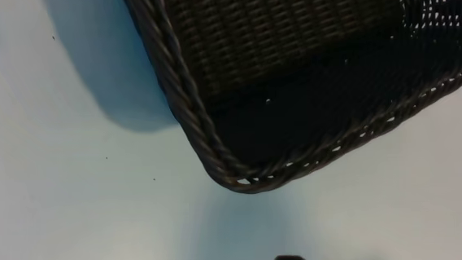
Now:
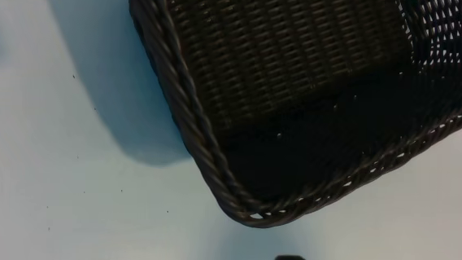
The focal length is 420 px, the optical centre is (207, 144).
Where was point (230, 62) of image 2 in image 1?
[218, 24]
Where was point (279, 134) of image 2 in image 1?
[268, 100]
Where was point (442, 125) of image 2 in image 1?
[433, 89]
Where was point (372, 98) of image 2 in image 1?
[363, 62]
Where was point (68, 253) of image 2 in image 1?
[53, 221]
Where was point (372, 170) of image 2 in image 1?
[362, 135]
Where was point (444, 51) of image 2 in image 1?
[436, 14]
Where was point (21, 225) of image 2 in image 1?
[2, 193]
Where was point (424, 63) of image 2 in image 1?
[416, 26]
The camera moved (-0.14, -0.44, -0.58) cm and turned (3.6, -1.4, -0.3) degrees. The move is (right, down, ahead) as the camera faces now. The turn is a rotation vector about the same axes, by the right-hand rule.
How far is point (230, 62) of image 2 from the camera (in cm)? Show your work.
In image 1: (218, 24)
Lens distortion: small
With the camera's turn undone = (218, 24) rotated by (-3.6, 1.4, 0.3) degrees = (229, 52)
Parallax in y = 52 - 62 = -10 px
Pixels from centre = 52 - 144 = -92 px
Depth = (focal length · move down - pixels from centre · move ahead) / parallax = (420 · (-0.44) - (-92) · (-0.58)) / (-10) = (-184.8 - 53.36) / (-10) = -238.16 / (-10) = 23.8 cm
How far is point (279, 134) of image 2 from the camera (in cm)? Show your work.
In image 1: (268, 100)
Lens distortion: small
With the camera's turn undone = (268, 100) rotated by (-3.6, 1.4, 0.3) degrees = (278, 127)
Parallax in y = 127 - 134 = -7 px, too small to triangulate
Estimated depth ≈ 24.8 cm
